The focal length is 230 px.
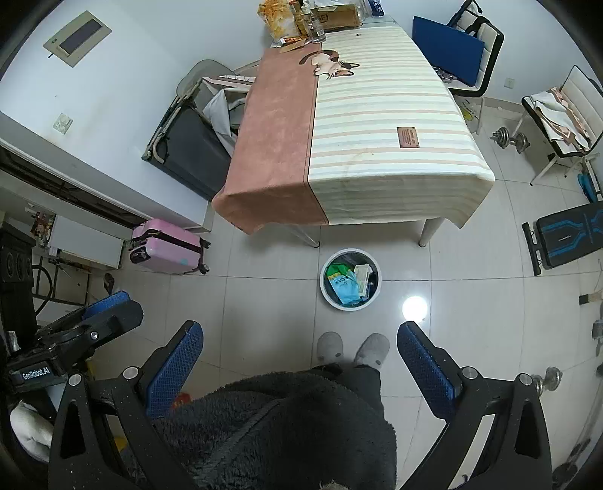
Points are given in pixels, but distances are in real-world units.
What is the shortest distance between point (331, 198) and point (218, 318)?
3.665ft

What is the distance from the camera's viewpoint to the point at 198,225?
58.71 inches

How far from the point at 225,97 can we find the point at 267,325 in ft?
4.492

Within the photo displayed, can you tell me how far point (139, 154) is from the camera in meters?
0.953

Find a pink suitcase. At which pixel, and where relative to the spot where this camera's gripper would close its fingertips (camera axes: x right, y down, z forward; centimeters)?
(165, 250), offset (-75.9, -7.4, 104.0)

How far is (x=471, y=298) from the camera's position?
92.5 centimetres

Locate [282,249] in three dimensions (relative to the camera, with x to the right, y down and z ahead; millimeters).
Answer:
(-95, -44, 1341)

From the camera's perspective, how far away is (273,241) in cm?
137.7

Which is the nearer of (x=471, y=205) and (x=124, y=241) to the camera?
(x=471, y=205)

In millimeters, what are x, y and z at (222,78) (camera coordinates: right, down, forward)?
(-487, -1130, 1096)

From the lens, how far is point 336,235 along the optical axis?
125.0cm

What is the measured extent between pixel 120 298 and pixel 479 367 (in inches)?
54.26

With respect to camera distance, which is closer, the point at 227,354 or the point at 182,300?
the point at 227,354

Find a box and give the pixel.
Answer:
[340,17]

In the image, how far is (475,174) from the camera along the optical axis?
40.1 cm

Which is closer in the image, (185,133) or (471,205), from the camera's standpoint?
(471,205)

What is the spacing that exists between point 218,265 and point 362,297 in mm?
979

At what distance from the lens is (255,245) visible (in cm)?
141.3

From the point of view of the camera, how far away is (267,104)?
684 mm
